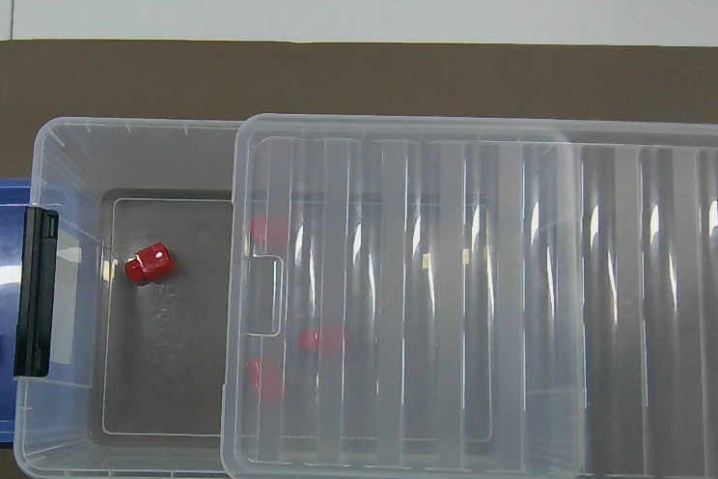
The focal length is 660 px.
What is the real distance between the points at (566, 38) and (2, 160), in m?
0.779
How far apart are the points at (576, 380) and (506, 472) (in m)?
0.120
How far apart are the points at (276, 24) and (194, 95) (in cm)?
15.2
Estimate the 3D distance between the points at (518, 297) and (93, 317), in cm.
51.8
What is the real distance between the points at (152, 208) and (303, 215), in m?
0.204
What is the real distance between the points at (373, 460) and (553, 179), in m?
0.351
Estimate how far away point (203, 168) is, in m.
0.882
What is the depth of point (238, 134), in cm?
70.0
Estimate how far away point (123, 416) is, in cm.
84.4
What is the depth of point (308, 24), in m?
0.907
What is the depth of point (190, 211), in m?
0.876
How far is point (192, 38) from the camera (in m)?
0.894
